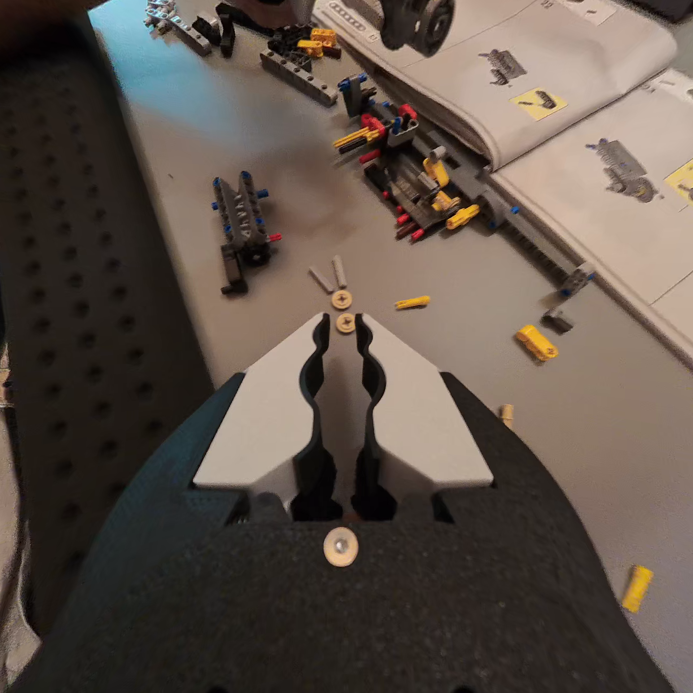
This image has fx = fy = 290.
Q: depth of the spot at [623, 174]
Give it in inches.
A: Maybe 8.1 in.
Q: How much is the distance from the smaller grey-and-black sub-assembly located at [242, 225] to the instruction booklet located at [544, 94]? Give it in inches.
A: Approximately 9.7 in.
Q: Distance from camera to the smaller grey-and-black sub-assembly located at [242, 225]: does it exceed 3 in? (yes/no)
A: Yes.
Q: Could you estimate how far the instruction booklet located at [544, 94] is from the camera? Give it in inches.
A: I'd say 8.6 in.
